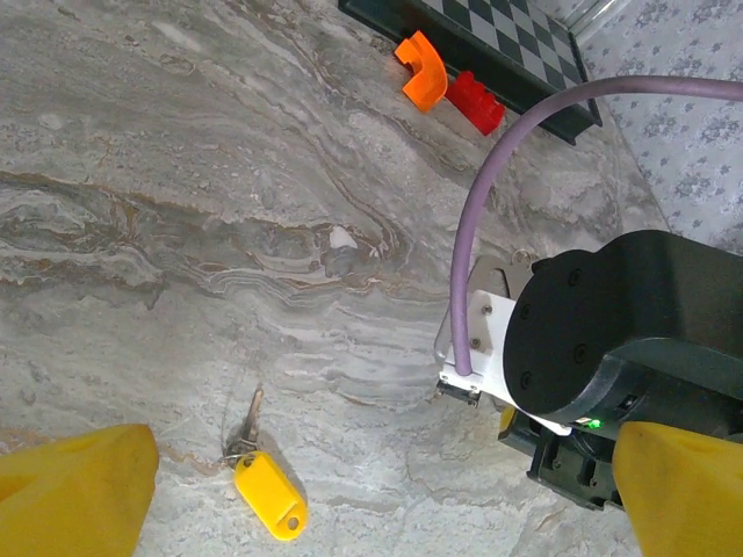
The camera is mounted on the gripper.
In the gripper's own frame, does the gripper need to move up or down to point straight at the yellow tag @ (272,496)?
down
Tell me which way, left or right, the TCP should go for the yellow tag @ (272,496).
left
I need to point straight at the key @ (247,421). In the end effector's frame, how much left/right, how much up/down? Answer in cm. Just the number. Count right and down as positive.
[-7.1, 9.9]
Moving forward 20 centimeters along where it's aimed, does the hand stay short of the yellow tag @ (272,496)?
no
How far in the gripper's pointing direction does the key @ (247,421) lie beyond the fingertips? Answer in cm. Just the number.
11.4
